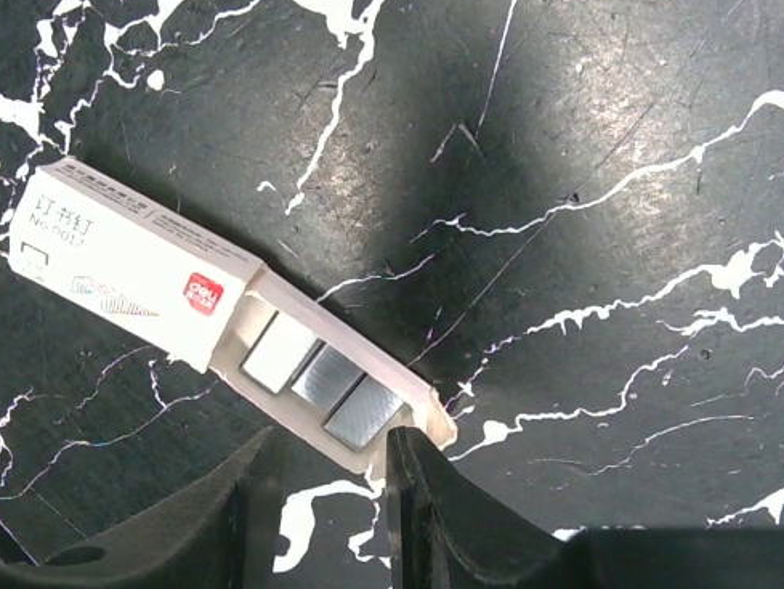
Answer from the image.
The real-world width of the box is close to 30 millimetres.
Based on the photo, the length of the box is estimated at 118 millimetres.
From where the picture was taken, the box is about 146 millimetres away.
